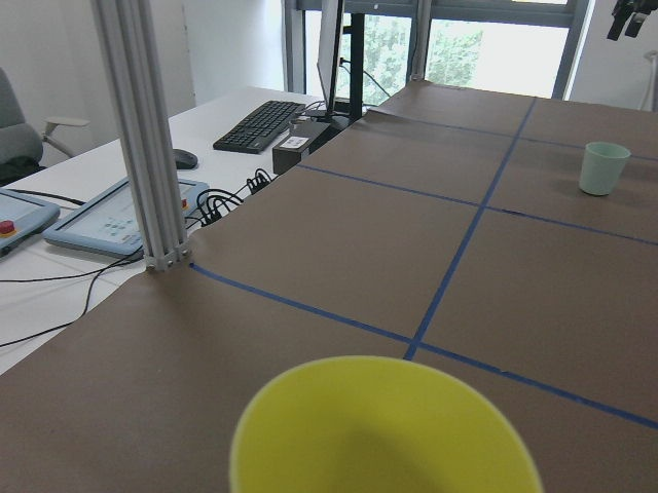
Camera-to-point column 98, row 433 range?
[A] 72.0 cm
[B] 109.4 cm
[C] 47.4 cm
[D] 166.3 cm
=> [C]
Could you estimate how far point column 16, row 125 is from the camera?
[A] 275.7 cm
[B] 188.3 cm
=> [B]
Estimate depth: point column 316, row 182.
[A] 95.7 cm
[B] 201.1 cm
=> [A]
